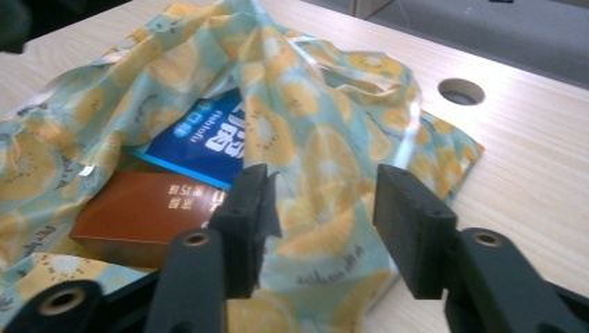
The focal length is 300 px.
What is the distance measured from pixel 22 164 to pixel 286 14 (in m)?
0.410

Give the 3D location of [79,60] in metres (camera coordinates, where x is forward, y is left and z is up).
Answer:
(0.419, 0.299, 0.148)

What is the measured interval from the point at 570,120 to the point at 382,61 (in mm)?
229

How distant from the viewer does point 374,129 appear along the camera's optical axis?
0.635 feet

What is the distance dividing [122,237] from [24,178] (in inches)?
3.02

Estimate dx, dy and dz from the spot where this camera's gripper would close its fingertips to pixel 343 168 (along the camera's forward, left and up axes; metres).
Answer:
(0.046, -0.017, 0.005)

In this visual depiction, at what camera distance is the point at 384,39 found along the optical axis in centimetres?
42.4

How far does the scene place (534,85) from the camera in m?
0.352

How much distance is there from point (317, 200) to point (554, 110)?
32.9 centimetres

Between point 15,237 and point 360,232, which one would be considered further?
point 15,237

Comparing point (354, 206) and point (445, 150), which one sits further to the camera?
point (445, 150)

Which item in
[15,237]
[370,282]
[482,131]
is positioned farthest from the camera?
[482,131]

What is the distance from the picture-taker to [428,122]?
0.829ft

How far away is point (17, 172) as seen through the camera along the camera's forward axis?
0.190 metres

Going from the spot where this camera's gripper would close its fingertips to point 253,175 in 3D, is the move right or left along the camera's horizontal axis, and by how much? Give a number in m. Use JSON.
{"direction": "left", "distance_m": 0.022}

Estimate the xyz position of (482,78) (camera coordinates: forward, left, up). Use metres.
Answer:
(0.362, -0.228, 0.106)

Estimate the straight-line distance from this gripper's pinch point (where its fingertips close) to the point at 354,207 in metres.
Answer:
0.040

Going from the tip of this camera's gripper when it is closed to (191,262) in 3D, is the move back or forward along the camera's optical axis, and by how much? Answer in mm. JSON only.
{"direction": "back", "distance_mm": 52}

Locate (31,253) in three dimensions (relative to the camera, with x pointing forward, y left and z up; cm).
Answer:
(18.2, 16.0, -5.3)

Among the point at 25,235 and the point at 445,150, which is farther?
the point at 445,150

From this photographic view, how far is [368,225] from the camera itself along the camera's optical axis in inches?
5.54

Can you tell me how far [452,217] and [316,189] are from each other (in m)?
0.089

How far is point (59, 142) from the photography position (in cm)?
20.5

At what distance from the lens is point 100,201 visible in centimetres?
20.2

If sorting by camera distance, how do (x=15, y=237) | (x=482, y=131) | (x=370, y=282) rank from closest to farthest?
(x=370, y=282)
(x=15, y=237)
(x=482, y=131)

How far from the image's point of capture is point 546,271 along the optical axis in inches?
8.47

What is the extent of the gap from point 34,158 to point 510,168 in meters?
0.377
